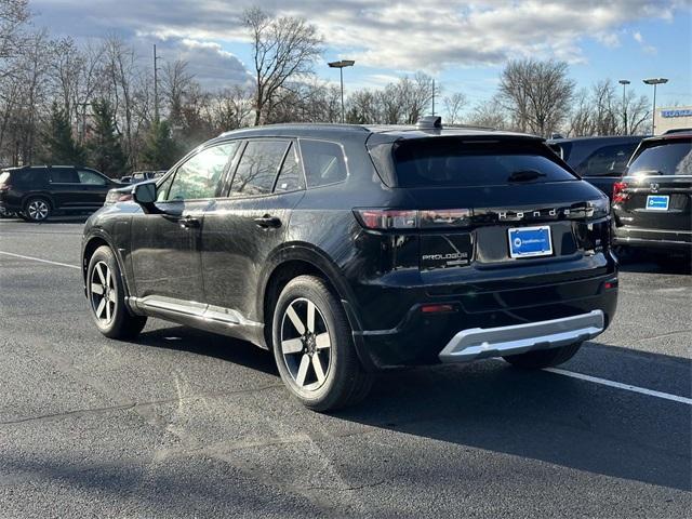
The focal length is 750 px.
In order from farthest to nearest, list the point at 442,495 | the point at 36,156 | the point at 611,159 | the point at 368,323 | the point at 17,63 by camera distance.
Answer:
the point at 36,156 > the point at 17,63 > the point at 611,159 > the point at 368,323 > the point at 442,495

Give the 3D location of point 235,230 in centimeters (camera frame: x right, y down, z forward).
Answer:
(-74, -19, 498)

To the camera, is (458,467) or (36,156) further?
(36,156)

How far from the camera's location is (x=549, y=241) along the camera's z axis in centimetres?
434

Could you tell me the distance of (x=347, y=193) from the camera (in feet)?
14.1

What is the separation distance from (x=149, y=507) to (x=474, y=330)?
1.86 m

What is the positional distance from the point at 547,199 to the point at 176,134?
65.1 meters

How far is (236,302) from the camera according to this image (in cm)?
505

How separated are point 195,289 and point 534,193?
251cm

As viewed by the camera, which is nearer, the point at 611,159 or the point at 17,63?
the point at 611,159

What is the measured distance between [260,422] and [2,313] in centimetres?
462

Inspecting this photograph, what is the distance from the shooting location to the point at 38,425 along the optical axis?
14.2 ft

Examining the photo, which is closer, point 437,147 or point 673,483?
point 673,483

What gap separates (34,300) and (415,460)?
20.1 ft

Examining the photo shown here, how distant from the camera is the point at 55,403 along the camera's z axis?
4.74 metres

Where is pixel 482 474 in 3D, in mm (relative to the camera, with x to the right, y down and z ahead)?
(662, 1039, 3629)

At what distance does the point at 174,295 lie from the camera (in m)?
5.65

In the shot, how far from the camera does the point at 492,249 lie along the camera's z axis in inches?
163

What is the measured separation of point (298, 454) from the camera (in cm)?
386

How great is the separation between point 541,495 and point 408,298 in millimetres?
1169

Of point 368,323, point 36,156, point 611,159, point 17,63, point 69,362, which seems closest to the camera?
point 368,323

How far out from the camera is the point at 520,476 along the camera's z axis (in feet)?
11.8

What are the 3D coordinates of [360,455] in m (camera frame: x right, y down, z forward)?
(0.08, 1.01, 3.86)
